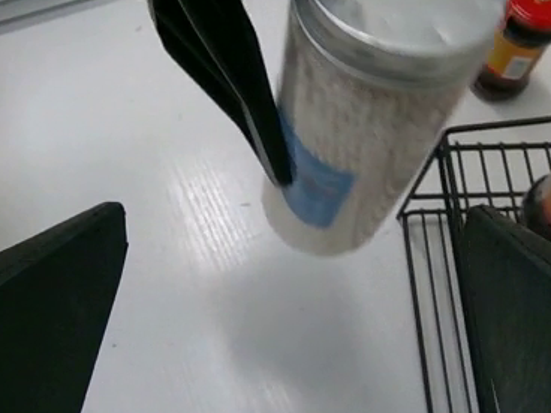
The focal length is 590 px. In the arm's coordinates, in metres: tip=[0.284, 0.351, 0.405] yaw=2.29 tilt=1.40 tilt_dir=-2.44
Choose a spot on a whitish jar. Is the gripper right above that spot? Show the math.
Whitish jar: at (397, 6)
Spot straight below the gripper: (278, 400)
Error right in the picture ≈ 0.026 m
Error up in the picture ≈ 0.051 m
Picture right, in the arm's axes = (cos(yaw), sin(yaw)) = (cos(2.29), sin(2.29)) = (-0.659, 0.752)
Picture up, in the arm's axes = (-sin(yaw), cos(yaw)) = (-0.752, -0.659)
Move = error right * picture right + error up * picture up = 0.026 * (-0.659, 0.752) + 0.051 * (-0.752, -0.659) = (-0.055, -0.014) m
New position = tip + move = (0.284, 0.351) + (-0.055, -0.014) = (0.229, 0.337) m
Distance to move = sqrt((-0.055)^2 + (-0.014)^2) = 0.057 m
Lined up (within 0.02 m)? 0.057 >= 0.02, so no
